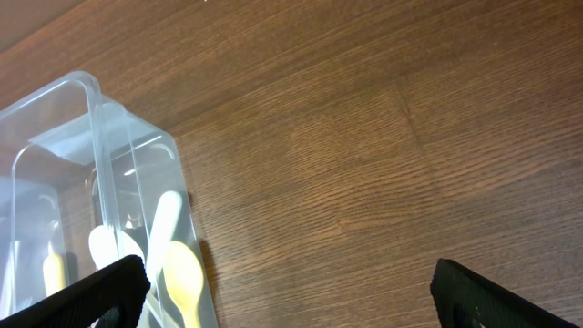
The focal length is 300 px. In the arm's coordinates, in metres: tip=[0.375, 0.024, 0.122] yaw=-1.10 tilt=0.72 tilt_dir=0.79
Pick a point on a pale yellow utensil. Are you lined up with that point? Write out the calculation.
Pale yellow utensil: at (183, 269)
Going straight down, the gripper lands at: (337, 252)
Gap right in the image ≈ -0.121 m
Gap up in the image ≈ -0.015 m
Image right, in the arm's axes = (cos(yaw), sin(yaw)) = (cos(-1.10), sin(-1.10)) = (0.454, -0.891)
Image up, in the arm's axes = (-sin(yaw), cos(yaw)) = (0.891, 0.454)
Move = gap right × image right + gap up × image up = -0.121 × (0.454, -0.891) + (-0.015) × (0.891, 0.454) = (-0.068, 0.101) m
New position = tip + move = (0.375, 0.024) + (-0.068, 0.101) = (0.307, 0.125) m
Distance to move = √((-0.068)² + 0.101²) = 0.122 m
Lined up (within 0.02 m)? 0.122 ≥ 0.02, so no
